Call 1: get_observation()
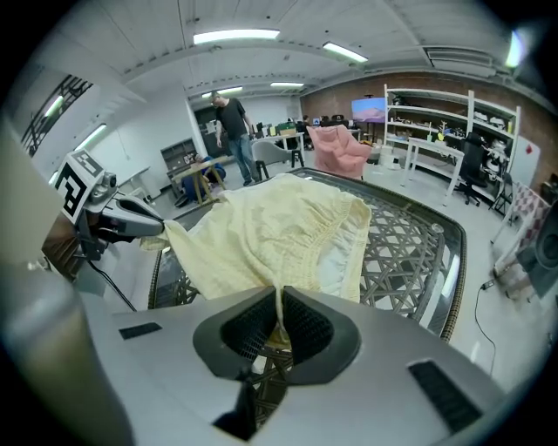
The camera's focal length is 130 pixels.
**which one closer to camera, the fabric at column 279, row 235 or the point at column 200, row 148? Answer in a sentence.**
That would be the fabric at column 279, row 235.

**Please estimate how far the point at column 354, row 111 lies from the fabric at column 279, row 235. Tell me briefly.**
About 4.87 m, straight-line.

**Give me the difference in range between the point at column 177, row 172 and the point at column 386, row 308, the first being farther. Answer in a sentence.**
The gap is 2.43 m.

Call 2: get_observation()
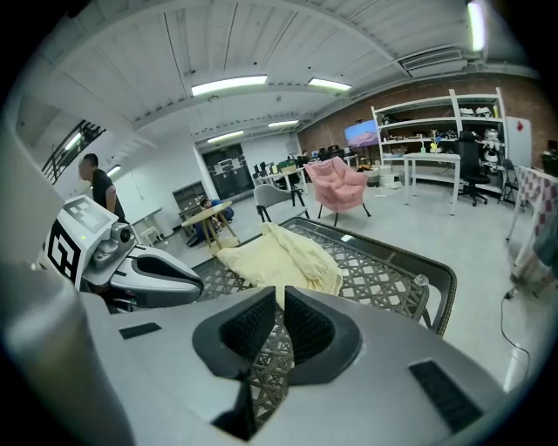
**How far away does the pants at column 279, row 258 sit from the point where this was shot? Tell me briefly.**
Approximately 0.36 m.

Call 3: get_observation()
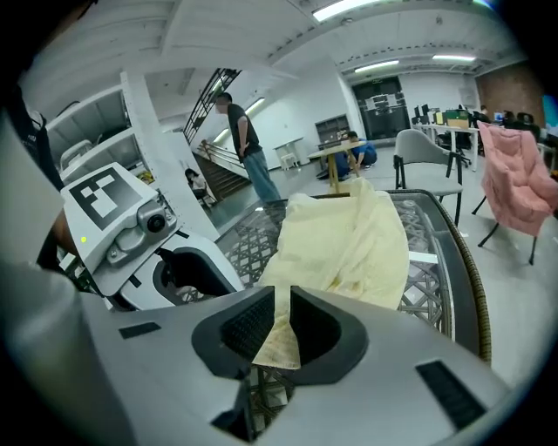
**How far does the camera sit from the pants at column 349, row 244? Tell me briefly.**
0.19 m, roughly.

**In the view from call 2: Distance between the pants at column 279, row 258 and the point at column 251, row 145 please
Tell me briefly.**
Best guess: 5.97 m.

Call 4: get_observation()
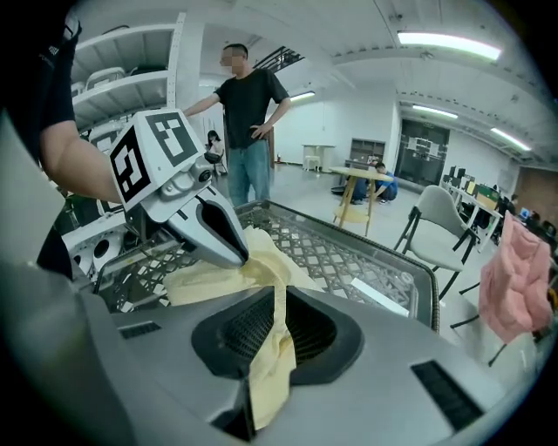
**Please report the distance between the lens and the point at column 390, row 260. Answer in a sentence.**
The point at column 390, row 260 sits about 0.24 m away.

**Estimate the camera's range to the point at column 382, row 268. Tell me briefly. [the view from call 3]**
Somewhere near 0.13 m.

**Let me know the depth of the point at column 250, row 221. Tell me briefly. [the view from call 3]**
Looks like 0.49 m.

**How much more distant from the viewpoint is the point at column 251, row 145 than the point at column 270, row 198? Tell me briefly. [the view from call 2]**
By about 3.63 m.

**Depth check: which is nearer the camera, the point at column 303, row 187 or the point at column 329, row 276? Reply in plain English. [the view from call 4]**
The point at column 329, row 276, by the look of it.

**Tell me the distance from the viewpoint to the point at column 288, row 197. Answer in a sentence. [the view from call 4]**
Its depth is about 2.33 m.

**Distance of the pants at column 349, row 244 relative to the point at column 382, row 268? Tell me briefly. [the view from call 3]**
Around 0.06 m.

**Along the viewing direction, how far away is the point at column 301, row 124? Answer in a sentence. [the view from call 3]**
It's roughly 3.05 m from the lens.

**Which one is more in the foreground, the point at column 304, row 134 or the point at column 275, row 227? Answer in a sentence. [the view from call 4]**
I'd say the point at column 275, row 227.

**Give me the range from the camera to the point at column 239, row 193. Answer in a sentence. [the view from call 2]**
It's about 5.45 m away.

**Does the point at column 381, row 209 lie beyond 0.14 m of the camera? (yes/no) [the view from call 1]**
Yes.

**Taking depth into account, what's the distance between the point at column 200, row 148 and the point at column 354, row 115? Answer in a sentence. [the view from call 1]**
That's roughly 4.50 m.

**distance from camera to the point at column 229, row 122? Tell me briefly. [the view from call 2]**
3.41 m or so.

